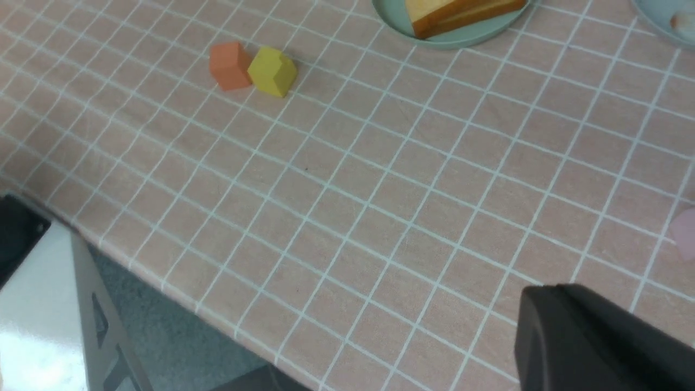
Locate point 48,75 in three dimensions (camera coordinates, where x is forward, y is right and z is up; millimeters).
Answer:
(647, -406, 168)

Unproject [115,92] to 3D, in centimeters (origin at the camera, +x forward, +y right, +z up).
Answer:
(60.9, -29.9, 13.8)

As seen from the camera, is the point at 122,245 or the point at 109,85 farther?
the point at 109,85

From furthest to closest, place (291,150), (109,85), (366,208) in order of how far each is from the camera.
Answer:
(109,85)
(291,150)
(366,208)

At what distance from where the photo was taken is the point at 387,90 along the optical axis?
52.5 cm

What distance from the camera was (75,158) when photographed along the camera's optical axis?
0.580 metres

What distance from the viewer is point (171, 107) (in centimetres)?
58.0

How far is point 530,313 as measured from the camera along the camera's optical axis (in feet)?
0.325

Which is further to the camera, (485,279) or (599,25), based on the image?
(599,25)

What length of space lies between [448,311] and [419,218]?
0.090 meters

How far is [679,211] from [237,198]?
40.7 cm

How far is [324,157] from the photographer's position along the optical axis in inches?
20.04

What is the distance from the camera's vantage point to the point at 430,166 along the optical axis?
1.573 ft

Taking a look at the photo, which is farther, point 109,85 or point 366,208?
point 109,85

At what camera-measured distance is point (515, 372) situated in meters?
0.392

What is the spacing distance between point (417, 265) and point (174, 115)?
0.337m

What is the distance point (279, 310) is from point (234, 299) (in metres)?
0.048

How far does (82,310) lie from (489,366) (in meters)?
0.396

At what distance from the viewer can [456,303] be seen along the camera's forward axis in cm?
42.3

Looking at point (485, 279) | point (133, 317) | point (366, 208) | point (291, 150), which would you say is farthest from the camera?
point (133, 317)

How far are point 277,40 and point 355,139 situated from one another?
17.4 cm

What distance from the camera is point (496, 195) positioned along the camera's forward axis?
45.4 cm

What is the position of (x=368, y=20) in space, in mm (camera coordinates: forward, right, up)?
(567, 12, 211)
